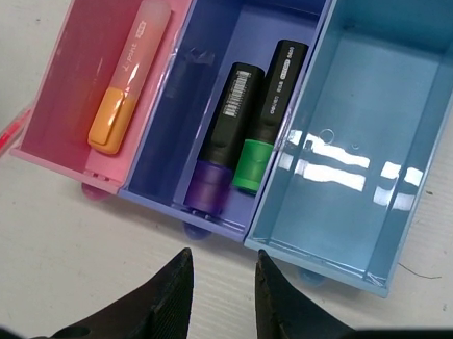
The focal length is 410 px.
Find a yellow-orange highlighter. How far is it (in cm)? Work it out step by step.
Position in the image: (114, 113)
Opposite edges: (116, 69), (145, 80)
Span in pixels = √((145 - 116)² + (80 - 69)²) = 31 px
Physical span ≈ 2.2 cm
Depth = focal length × physical span / span in pixels = 410 × 2.2 / 31 = 29.1 cm
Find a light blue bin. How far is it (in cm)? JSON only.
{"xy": [401, 27], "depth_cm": 25.7}
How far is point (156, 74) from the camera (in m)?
0.30
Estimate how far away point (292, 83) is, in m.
0.27
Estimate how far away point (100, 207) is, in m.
0.30
